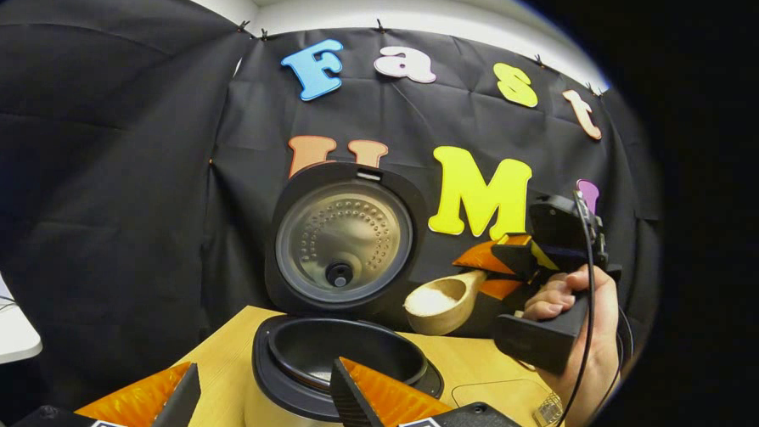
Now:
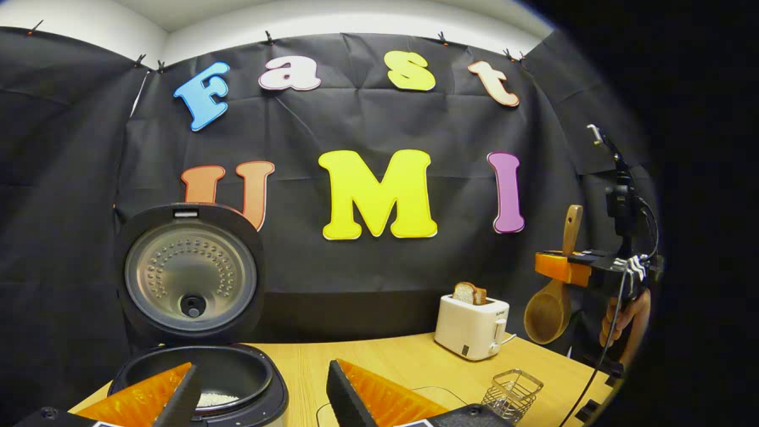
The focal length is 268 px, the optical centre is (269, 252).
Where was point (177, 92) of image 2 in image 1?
[285, 61]
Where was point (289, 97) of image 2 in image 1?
[405, 85]
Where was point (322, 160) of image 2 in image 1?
[436, 153]
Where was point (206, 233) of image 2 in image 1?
[378, 199]
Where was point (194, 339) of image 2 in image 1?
[327, 311]
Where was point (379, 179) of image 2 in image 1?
[487, 182]
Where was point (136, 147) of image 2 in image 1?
[239, 106]
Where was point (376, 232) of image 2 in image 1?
[476, 232]
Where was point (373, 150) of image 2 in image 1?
[483, 153]
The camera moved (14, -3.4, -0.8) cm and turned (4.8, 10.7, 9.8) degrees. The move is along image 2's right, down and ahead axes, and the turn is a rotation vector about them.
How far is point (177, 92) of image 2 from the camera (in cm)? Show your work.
In image 1: (285, 61)
Lens distortion: too large to triangulate
Depth by eye ≈ 84.3 cm
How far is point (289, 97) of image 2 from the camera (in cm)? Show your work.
In image 1: (405, 85)
Lens distortion: too large to triangulate
Depth by eye ≈ 71.4 cm
